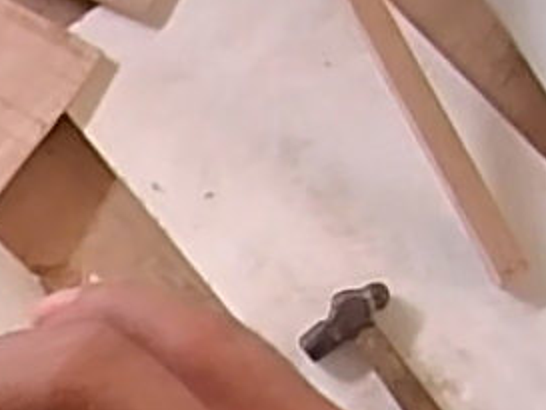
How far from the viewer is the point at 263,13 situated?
0.775m

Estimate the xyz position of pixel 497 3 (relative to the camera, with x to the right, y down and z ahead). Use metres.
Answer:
(0.158, -0.142, 0.779)

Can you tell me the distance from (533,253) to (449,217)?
5.7 centimetres

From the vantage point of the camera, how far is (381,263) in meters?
0.722

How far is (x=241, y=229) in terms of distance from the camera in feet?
2.417

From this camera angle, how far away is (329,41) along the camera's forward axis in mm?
768

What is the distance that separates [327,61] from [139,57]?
129 mm

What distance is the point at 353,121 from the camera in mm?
750

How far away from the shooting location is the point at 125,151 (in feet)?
2.485

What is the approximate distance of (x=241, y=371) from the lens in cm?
21.0

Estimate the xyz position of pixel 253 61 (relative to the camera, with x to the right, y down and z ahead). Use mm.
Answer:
(-14, -99, 767)

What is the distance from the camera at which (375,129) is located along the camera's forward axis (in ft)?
2.449

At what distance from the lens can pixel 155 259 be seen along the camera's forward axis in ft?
2.467

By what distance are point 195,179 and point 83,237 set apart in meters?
0.085

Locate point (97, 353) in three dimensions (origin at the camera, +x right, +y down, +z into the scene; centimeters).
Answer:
(-2.8, 2.4, 18.6)
